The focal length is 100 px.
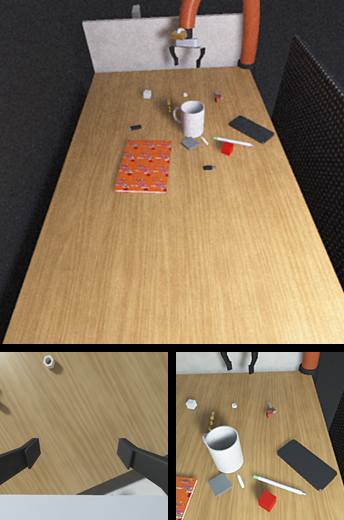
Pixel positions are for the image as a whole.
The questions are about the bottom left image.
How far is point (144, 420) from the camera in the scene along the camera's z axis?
183 mm

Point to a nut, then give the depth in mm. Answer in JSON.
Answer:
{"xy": [47, 360], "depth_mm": 174}

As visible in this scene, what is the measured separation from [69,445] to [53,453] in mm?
38

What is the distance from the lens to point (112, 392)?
179 mm

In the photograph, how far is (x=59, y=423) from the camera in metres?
0.194

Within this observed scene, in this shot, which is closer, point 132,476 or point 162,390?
point 162,390

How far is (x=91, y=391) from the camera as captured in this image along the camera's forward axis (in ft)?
0.595

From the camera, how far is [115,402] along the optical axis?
182 mm

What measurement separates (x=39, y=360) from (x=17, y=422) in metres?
0.121

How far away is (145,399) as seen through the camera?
178 millimetres

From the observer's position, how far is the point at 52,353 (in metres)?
0.176

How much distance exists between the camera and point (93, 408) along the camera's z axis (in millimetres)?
186

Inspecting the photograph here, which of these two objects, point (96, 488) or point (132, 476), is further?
point (96, 488)

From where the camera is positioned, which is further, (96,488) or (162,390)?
(96,488)

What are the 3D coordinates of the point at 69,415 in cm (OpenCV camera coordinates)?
(-2.8, -3.9, 19.1)

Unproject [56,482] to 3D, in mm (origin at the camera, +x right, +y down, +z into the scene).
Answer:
(-59, 97, 215)

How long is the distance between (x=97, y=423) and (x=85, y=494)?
0.625 ft
